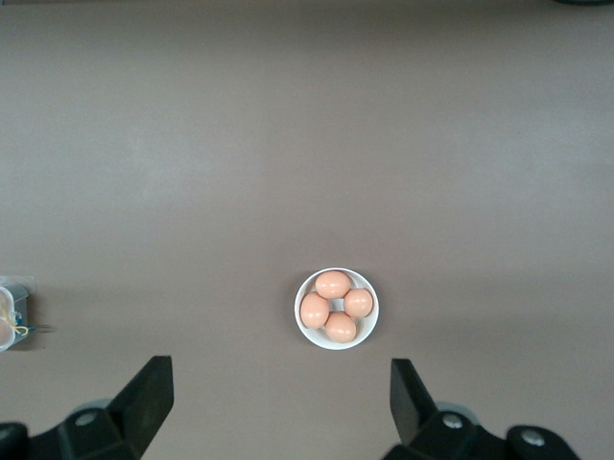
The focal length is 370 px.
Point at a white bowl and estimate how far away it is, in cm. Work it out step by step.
Pixel: (366, 325)
Opposite edges: (295, 308), (378, 308)
Size in pixels = 378 - 295 = 83 px
Physical size ≈ 12.0 cm
Depth = focal length · physical size / size in pixels = 370 · 12.0 / 83 = 53.5 cm
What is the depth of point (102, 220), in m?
0.58
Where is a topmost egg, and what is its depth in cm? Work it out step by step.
Pixel: (331, 283)
Opposite edges: (315, 286), (350, 282)
Size in pixels = √((350 - 315)² + (286 - 282)²) = 35 px
Physical size ≈ 5.0 cm
Depth = focal length · physical size / size in pixels = 370 · 5.0 / 35 = 52.9 cm
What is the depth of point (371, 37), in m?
0.54
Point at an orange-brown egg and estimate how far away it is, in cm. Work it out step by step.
Pixel: (340, 325)
Opposite edges: (326, 322), (355, 334)
Size in pixels = √((355 - 326)² + (334 - 322)²) = 31 px
Physical size ≈ 4.3 cm
Depth = focal length · physical size / size in pixels = 370 · 4.3 / 31 = 51.3 cm
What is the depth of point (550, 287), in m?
0.56
